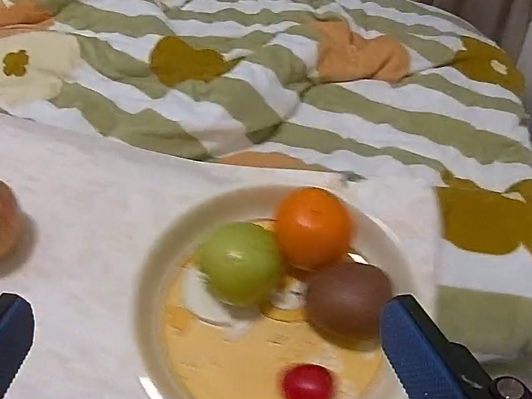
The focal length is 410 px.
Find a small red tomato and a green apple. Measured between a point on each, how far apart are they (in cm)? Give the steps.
Small red tomato: at (305, 383), depth: about 21.9 cm
Green apple: at (238, 258), depth: about 25.1 cm
Offset across the image: about 8.2 cm
Depth offset = 25.1 - 21.9 = 3.2 cm
Straight-line distance = sqrt(offset across the image^2 + depth offset^2) = sqrt(8.2^2 + 3.2^2) = 8.8 cm
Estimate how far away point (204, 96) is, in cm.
63.8
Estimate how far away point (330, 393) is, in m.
0.215
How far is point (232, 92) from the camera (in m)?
0.636
